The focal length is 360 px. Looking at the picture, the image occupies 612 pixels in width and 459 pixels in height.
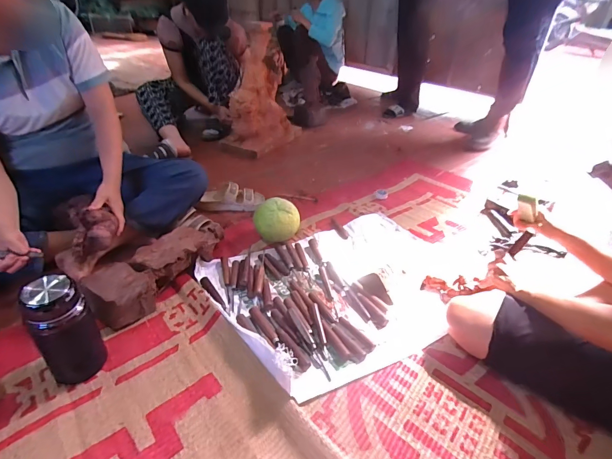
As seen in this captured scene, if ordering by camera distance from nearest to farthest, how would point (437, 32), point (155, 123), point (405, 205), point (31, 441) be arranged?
point (31, 441)
point (405, 205)
point (155, 123)
point (437, 32)

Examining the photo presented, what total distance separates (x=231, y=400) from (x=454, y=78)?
89.87 inches

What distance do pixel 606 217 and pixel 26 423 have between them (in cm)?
177.2

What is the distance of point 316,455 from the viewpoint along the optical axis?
0.597 meters

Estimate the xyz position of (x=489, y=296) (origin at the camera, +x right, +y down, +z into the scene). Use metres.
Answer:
(0.405, 0.147, 0.787)

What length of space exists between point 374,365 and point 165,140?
116.5 centimetres

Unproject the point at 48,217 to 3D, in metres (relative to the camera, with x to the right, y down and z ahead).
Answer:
(-0.690, -0.032, 0.957)

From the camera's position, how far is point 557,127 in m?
1.956

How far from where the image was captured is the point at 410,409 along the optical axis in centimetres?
68.8

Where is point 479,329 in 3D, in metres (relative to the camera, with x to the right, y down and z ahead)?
(0.346, 0.199, 0.714)

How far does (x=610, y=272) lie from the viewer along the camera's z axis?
86.6 centimetres

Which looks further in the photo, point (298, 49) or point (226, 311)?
point (298, 49)

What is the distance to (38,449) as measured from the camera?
23.35 inches

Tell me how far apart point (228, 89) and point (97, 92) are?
83.2 cm

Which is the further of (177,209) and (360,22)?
(360,22)

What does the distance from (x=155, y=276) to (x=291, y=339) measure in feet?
1.149

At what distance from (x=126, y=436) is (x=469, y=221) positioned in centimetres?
113.9

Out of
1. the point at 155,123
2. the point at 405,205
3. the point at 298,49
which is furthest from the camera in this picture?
the point at 298,49

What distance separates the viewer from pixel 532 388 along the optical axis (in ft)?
2.330

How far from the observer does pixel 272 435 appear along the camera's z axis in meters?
0.636

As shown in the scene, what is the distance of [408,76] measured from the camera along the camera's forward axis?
230.7 cm

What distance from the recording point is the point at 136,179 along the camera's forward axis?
1.019 m

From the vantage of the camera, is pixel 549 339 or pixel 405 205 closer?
pixel 549 339
